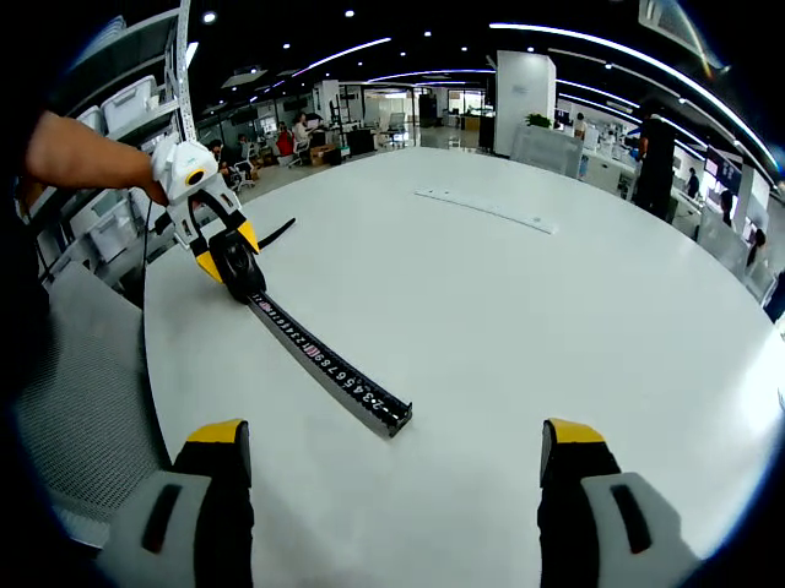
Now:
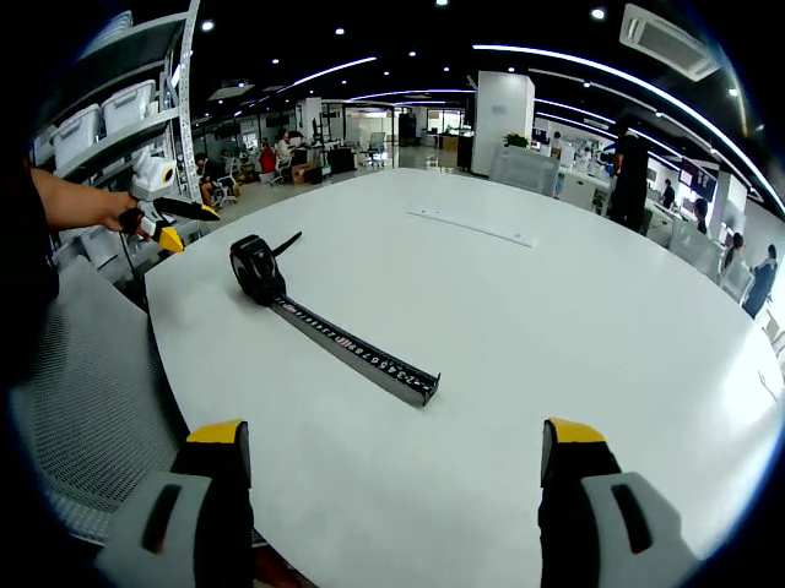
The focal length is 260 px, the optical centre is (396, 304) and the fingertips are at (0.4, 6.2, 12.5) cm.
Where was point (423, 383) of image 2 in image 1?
[392, 410]
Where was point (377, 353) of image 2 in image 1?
[345, 367]
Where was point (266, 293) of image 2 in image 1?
[244, 290]
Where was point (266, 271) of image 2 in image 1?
[240, 267]
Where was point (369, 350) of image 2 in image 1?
[337, 363]
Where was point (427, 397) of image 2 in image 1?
[398, 426]
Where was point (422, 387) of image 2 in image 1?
[391, 416]
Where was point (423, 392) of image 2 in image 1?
[392, 422]
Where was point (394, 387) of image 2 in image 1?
[359, 412]
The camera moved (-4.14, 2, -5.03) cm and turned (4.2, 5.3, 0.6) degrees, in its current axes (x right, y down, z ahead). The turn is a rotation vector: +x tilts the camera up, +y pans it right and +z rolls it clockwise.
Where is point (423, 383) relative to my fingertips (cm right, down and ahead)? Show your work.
Same point in image 1: (392, 410)
Lens distortion: small
Corrected for the turn = (392, 410) rotated by (-4.2, -5.3, -0.6) degrees = (369, 434)
Parallax in x = 369 - 423 = -54 px
Pixels from centre = 369 - 396 = -27 px
Depth = (focal length * move right - pixels from centre * move ahead) / parallax = (260 * (-4.14) - (-27) * (-5.03)) / (-54) = (-1076.4 - 135.81) / (-54) = -1212.21 / (-54) = 22.4 cm
Right of the camera = (x - centre x) * depth / focal length = (423 - 396) * 22.4 / 260 = 2.3 cm
Down from the camera = (y - centre y) * depth / focal length = (383 - 304) * 22.4 / 260 = 6.8 cm
Offset = (right, down, depth) - fingertips = (2.3, 6.8, 22.4) - (0.4, 6.2, 12.5) = (1.9, 0.6, 9.9) cm
If I closed now, would that point be between the fingertips? no
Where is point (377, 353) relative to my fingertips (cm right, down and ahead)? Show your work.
Same point in image 1: (345, 367)
Lens distortion: small
Corrected for the turn = (345, 367) rotated by (-4.2, -5.3, -0.6) degrees = (319, 390)
Parallax in x = 319 - 377 = -58 px
Pixels from centre = 319 - 396 = -77 px
Depth = (focal length * move right - pixels from centre * move ahead) / parallax = (260 * (-4.14) - (-77) * (-5.03)) / (-58) = (-1076.4 - 387.31) / (-58) = -1463.71 / (-58) = 25.2 cm
Right of the camera = (x - centre x) * depth / focal length = (377 - 396) * 25.2 / 260 = -1.8 cm
Down from the camera = (y - centre y) * depth / focal length = (353 - 304) * 25.2 / 260 = 4.7 cm
Offset = (right, down, depth) - fingertips = (-1.8, 4.7, 25.2) - (0.4, 6.2, 12.5) = (-2.2, -1.5, 12.7) cm
If I closed now, would that point be between the fingertips? no
